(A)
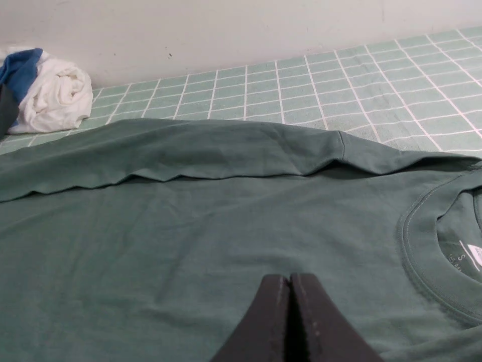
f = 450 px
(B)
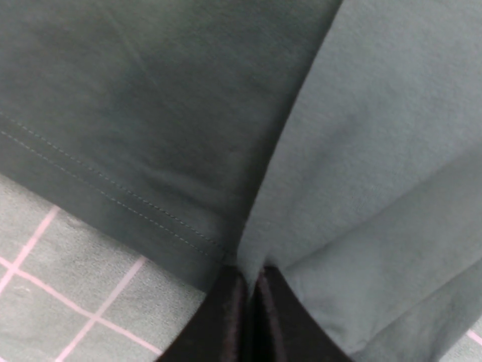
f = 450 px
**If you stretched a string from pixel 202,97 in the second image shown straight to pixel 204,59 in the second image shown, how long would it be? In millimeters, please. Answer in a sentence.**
The distance separating pixel 202,97 in the second image shown and pixel 204,59 in the second image shown is roughly 14 mm.

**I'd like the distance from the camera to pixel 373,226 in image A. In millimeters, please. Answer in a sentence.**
The scene depth at pixel 373,226 in image A is 364 mm.

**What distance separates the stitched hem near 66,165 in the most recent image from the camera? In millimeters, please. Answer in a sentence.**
The distance from the camera to the stitched hem near 66,165 in the most recent image is 170 mm.

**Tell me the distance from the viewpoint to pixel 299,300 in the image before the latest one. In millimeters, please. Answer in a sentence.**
The camera is separated from pixel 299,300 in the image before the latest one by 98 mm.

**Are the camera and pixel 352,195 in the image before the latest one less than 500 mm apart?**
yes

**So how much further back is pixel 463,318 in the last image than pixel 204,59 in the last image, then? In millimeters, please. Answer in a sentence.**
The range offset of pixel 463,318 in the last image beyond pixel 204,59 in the last image is 30 mm.

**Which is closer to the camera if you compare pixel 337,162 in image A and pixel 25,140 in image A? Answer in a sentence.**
Of pixel 337,162 in image A and pixel 25,140 in image A, the camera is closer to pixel 337,162 in image A.

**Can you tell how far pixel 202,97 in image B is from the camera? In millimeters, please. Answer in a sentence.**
The picture puts pixel 202,97 in image B at a depth of 163 mm.

